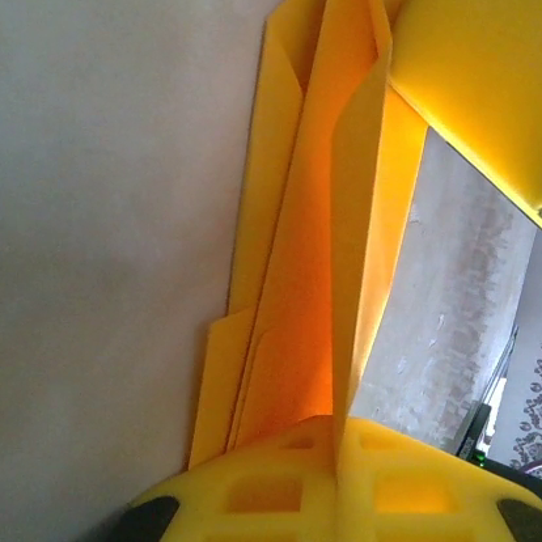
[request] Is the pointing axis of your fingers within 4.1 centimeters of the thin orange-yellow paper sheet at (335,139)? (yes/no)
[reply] no
